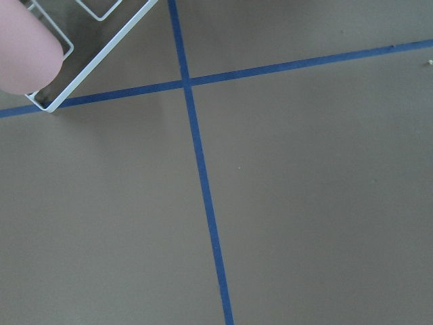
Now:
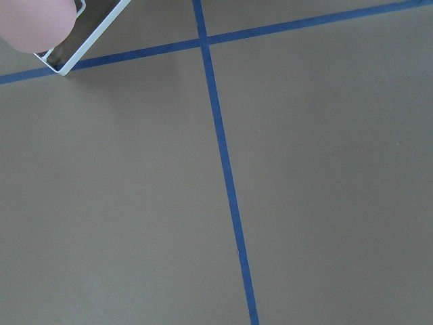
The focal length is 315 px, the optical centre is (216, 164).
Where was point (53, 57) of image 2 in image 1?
[41, 95]
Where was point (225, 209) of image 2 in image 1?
[206, 244]
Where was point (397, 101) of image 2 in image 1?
[370, 141]
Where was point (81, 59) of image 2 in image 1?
[68, 97]
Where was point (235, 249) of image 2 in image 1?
[215, 284]
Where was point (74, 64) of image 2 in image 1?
[61, 102]
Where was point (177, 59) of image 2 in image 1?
[161, 99]
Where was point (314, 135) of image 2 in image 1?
[292, 172]
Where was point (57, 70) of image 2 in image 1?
[45, 108]
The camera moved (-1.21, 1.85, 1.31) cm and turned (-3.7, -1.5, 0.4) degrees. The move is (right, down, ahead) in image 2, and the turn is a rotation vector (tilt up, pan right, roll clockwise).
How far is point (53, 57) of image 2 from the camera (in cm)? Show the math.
In image 1: (41, 95)
Lens distortion: small
Corrected for the turn = (41, 95) rotated by (3.7, 1.5, -0.4) degrees = (48, 76)
Parallax in y = 76 - 57 = 19 px
Pixels from centre = 76 - 164 = -88 px
Depth = (focal length · move down - pixels from centre · move ahead) / parallax = (315 · 1.85 - (-88) · 1.31) / 19 = (582.75 - (-115.28)) / 19 = 698.03 / 19 = 36.7 cm
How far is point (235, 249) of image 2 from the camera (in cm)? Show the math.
In image 1: (215, 284)
Lens distortion: small
Corrected for the turn = (215, 284) rotated by (3.7, 1.5, -0.4) degrees = (224, 261)
Parallax in y = 261 - 249 = 12 px
Pixels from centre = 261 - 164 = 97 px
Depth = (focal length · move down - pixels from centre · move ahead) / parallax = (315 · 1.85 - 97 · 1.31) / 12 = (582.75 - 127.07) / 12 = 455.68 / 12 = 38.0 cm
